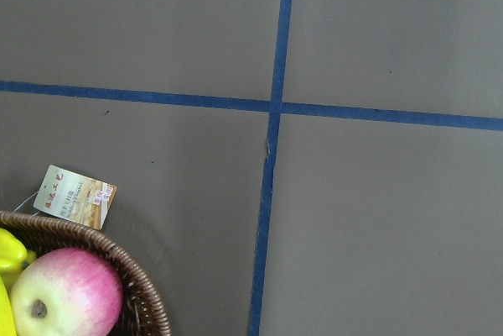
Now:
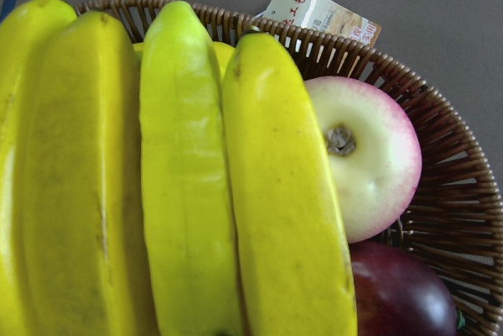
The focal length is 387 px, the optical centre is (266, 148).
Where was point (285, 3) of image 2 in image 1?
[51, 180]
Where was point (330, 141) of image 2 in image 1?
[32, 310]
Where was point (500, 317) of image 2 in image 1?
out of view
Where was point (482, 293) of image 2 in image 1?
out of view
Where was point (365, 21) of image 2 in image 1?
[105, 185]
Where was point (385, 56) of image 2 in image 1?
[88, 230]
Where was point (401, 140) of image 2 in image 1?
[73, 303]
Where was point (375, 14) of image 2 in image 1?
[112, 178]
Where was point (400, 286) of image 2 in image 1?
out of view
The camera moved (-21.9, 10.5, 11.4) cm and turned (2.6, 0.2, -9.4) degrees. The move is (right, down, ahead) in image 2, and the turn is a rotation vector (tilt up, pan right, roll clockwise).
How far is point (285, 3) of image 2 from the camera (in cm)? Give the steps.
Same point in image 1: (51, 180)
Lens distortion: small
Without the rotation = (51, 180) rotated by (-2.6, -0.2, 9.4) degrees = (45, 162)
Shift in x = 45 − 285 = -240 px
Pixels from centre = 45 − 266 = -221 px
Depth = (focal length × move right − pixels from centre × move ahead) ÷ shift = (387 × (-21.9) − (-221) × 11.4) ÷ (-240) = (-8475.3 − (-2519.4)) ÷ (-240) = -5955.9 ÷ (-240) = 24.8 cm
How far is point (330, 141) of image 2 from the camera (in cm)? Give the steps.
Same point in image 1: (32, 310)
Lens distortion: small
Without the rotation = (32, 310) rotated by (-2.6, -0.2, 9.4) degrees = (1, 290)
Shift in x = 1 − 330 = -329 px
Pixels from centre = 1 − 266 = -265 px
Depth = (focal length × move right − pixels from centre × move ahead) ÷ shift = (387 × (-21.9) − (-265) × 11.4) ÷ (-329) = (-8475.3 − (-3021)) ÷ (-329) = -5454.3 ÷ (-329) = 16.6 cm
